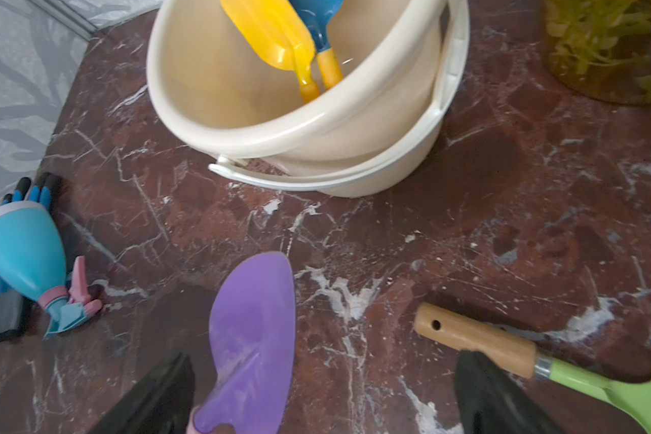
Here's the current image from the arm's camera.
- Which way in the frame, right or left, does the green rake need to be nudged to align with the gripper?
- Left
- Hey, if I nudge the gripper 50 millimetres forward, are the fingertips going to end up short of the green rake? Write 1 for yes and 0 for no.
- 1
